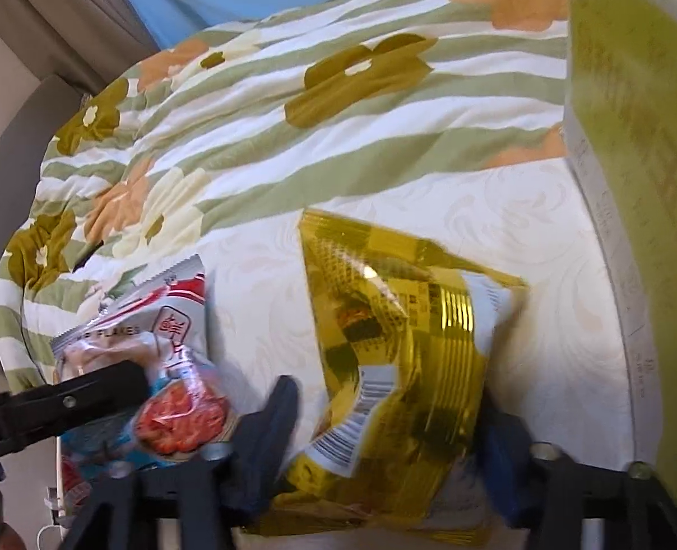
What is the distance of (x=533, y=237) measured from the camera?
0.146 meters

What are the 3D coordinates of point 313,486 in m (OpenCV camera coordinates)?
(-0.008, 0.057, 0.080)

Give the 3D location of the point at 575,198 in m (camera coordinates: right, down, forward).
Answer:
(0.122, -0.042, 0.145)

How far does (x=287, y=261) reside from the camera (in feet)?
0.644

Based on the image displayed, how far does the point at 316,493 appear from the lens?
7.9 cm

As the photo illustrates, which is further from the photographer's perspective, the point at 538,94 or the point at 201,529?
the point at 538,94

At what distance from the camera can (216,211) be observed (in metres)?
0.527

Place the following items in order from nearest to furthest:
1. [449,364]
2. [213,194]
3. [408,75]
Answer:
1. [449,364]
2. [408,75]
3. [213,194]

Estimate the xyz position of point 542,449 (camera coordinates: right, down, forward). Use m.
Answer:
(0.049, 0.043, 0.065)

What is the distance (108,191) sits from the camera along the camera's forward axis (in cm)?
75.7

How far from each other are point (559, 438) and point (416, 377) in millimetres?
83

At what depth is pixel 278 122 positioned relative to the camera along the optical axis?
563 mm

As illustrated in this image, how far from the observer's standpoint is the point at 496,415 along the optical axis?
0.276 feet

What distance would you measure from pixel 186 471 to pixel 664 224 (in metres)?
0.148

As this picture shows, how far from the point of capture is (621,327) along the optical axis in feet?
0.365

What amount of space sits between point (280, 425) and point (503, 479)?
0.199ft

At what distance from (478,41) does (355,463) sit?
665mm

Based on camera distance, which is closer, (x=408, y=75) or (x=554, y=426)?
(x=554, y=426)

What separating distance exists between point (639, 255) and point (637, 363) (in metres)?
0.044

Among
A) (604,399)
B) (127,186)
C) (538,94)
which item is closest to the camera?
(604,399)

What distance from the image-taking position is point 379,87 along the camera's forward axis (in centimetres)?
49.1

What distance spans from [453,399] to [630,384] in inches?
3.72

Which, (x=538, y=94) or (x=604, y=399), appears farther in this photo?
(x=538, y=94)
